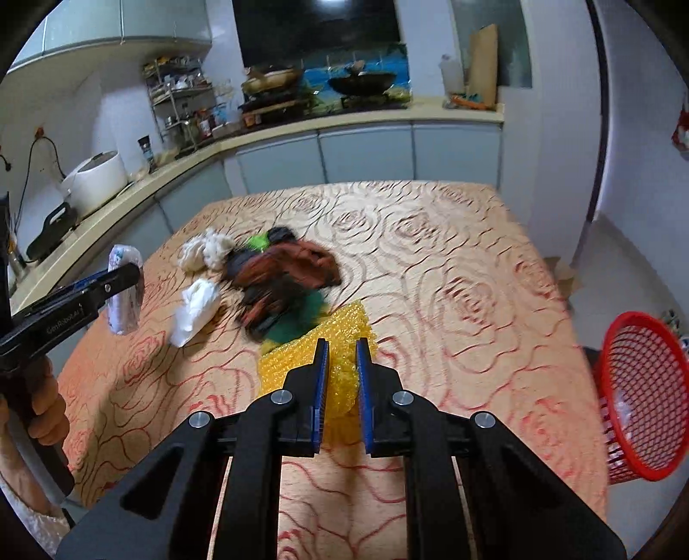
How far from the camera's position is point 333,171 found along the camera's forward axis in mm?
1015

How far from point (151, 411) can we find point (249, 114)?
3.958 ft

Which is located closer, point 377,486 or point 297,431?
point 297,431

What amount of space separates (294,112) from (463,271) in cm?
115.0

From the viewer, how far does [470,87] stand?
86.8 centimetres

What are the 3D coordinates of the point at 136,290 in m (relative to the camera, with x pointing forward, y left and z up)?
(0.177, 0.178, -0.007)

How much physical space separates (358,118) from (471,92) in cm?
58.0

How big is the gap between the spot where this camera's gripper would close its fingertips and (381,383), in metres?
0.046

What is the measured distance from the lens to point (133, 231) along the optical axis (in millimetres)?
561

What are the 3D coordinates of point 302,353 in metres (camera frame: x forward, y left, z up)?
(0.138, 0.022, -0.038)

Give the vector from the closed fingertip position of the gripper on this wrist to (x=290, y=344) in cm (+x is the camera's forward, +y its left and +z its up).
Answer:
(1.7, 3.1, 0.2)

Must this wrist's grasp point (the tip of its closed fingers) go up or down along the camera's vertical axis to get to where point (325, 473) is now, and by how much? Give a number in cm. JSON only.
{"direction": "down", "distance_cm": 8.8}

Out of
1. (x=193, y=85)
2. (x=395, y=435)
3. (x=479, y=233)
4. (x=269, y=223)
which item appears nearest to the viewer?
(x=395, y=435)

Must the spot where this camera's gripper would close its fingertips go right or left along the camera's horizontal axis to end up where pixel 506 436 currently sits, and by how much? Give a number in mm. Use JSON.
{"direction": "right", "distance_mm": 45}

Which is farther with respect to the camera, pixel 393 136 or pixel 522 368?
pixel 393 136

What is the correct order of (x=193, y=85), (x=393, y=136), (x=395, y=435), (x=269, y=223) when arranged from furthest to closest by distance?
(x=193, y=85)
(x=393, y=136)
(x=269, y=223)
(x=395, y=435)

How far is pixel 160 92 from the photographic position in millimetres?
813

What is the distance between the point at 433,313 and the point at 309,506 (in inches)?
7.41

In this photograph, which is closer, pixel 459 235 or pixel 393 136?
pixel 459 235

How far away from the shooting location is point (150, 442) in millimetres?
155

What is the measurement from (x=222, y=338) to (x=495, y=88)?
1.191 metres

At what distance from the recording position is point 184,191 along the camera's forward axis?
2.543 feet

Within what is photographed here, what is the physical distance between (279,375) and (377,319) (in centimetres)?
12.3

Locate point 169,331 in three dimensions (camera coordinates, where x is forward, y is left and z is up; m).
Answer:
(0.262, 0.205, -0.058)

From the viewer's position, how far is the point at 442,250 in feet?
0.985

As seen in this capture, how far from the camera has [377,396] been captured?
7.9 cm

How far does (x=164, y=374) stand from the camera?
21.5 cm
